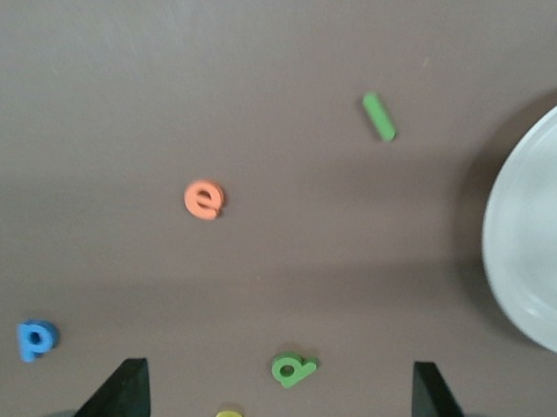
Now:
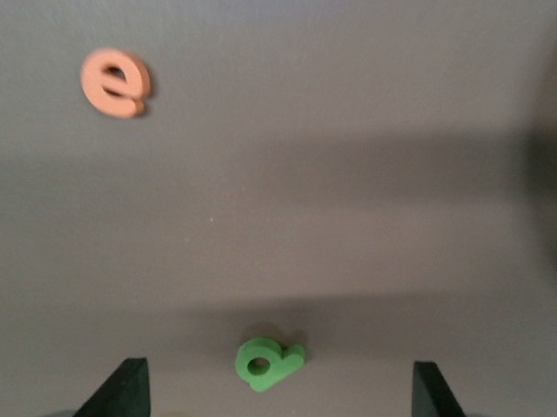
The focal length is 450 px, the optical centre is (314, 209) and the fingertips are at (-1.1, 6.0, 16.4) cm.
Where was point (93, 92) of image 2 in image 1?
[191, 204]
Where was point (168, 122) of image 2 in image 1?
[234, 221]
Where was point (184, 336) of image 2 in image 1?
[237, 350]
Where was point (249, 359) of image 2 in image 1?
[280, 366]
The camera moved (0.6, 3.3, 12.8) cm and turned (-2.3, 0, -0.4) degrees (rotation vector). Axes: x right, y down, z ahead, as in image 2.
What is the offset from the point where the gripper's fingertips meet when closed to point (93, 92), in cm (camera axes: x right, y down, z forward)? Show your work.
Match in image 1: (191, 204)
Lens distortion: small
Without the rotation = (191, 204) rotated by (2.3, 0, 0.4) degrees = (191, 185)
Disparity in x = 191 - 93 = 98 px
Pixels from centre = 191 - 314 = -123 px
Depth = (focal length · move right - pixels from centre · move ahead) / disparity = (450 · 0.6 - (-123) · 12.8) / 98 = (270 - (-1574.4)) / 98 = 1844.4 / 98 = 18.8 cm
Right of the camera = (x - centre x) · depth / focal length = (93 - 314) · 18.8 / 450 = -9.2 cm
Down from the camera = (y - centre y) · depth / focal length = (92 - 209) · 18.8 / 450 = -4.9 cm
Offset = (right, down, depth) - fingertips = (-9.2, -4.9, 18.8) - (-1.1, 6.0, 16.4) = (-8.1, -10.9, 2.4) cm
Would closing now pinch that exact spot? no
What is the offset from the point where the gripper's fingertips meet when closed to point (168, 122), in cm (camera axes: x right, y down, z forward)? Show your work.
Match in image 1: (234, 221)
Lens distortion: small
Without the rotation = (234, 221) rotated by (2.3, 0, 0.4) degrees = (234, 202)
Disparity in y = 202 - 122 = 80 px
Pixels from centre = 202 - 209 = -7 px
Depth = (focal length · move down - pixels from centre · move ahead) / disparity = (450 · 3.3 - (-7) · 12.8) / 80 = (1485 - (-89.6)) / 80 = 1574.6 / 80 = 19.7 cm
Right of the camera = (x - centre x) · depth / focal length = (168 - 314) · 19.7 / 450 = -6.4 cm
Down from the camera = (y - centre y) · depth / focal length = (122 - 209) · 19.7 / 450 = -3.8 cm
Offset = (right, down, depth) - fingertips = (-6.4, -3.8, 19.7) - (-1.1, 6.0, 16.4) = (-5.3, -9.8, 3.3) cm
Would closing now pinch that exact spot? no
